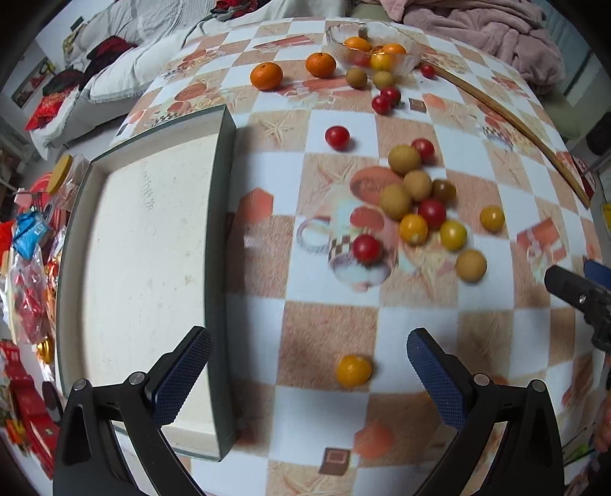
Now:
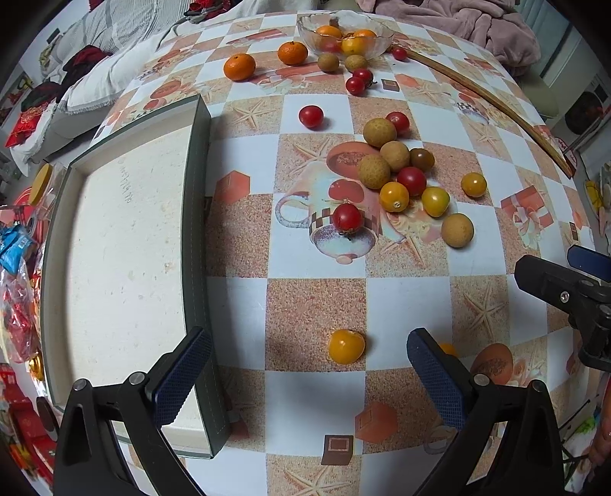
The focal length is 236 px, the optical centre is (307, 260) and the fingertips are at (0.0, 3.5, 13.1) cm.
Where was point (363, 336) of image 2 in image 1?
[371, 362]
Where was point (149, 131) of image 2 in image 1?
[173, 137]
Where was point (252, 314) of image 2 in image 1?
[267, 333]
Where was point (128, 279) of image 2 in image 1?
[147, 286]
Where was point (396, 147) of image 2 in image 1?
[420, 178]
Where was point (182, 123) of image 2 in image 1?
[206, 132]
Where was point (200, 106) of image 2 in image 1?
[226, 117]
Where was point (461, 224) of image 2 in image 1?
[475, 259]
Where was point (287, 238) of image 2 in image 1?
[307, 262]
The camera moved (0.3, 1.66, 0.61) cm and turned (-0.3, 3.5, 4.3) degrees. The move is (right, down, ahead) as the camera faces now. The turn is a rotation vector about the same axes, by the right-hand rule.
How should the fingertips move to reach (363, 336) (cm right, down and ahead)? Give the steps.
In image 1: (371, 362)
Lens distortion: too large to triangulate
Depth by eye ≈ 14.4 cm
Right of the camera ≈ 3.6 cm
Down from the camera ≈ 4.9 cm
From the fingertips = (right, down, depth) − fingertips = (3.6, 4.9, 14.4) − (0.0, 3.5, 13.1) = (3.6, 1.4, 1.3) cm
Between the fingers? maybe
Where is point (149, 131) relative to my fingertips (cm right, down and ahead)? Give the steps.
In image 1: (173, 137)
Lens distortion: too large to triangulate
Depth by eye ≈ 18.4 cm
Right of the camera ≈ -17.1 cm
Down from the camera ≈ -14.0 cm
From the fingertips = (right, down, depth) − fingertips = (-17.1, -14.0, 18.4) − (0.0, 3.5, 13.1) = (-17.1, -17.5, 5.3) cm
Between the fingers? no
